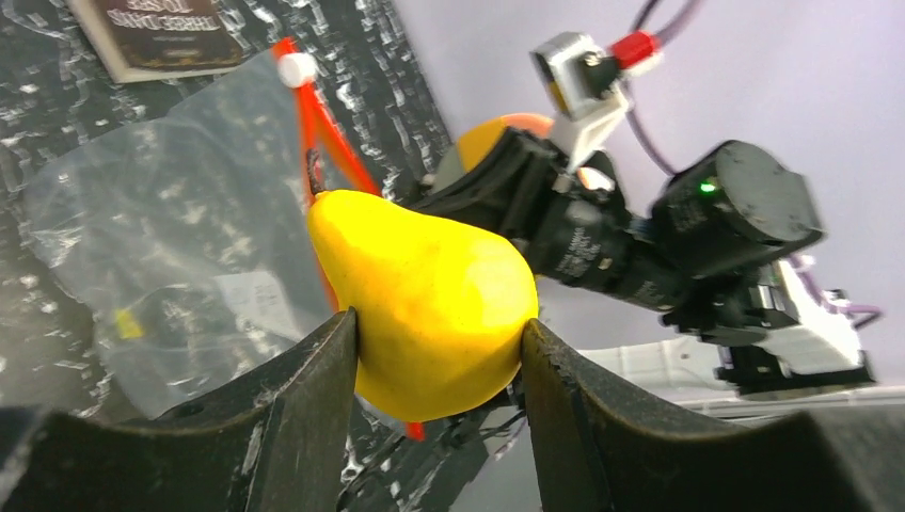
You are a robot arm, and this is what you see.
Kindly provide the distance between the yellow pear at (427, 293) and the dark book at (161, 37).
Answer:
~46.5cm
would the yellow pear be more than 3cm across
Answer:
Yes
Which one's nearer, the yellow pear or the dark book?
Answer:
The yellow pear
